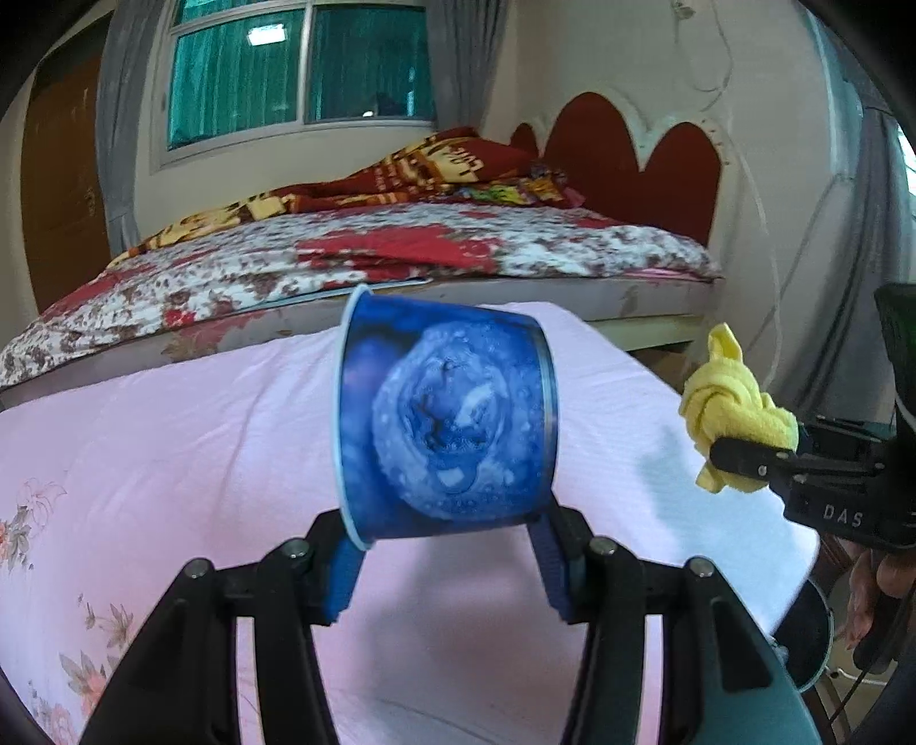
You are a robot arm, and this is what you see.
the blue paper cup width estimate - 5cm
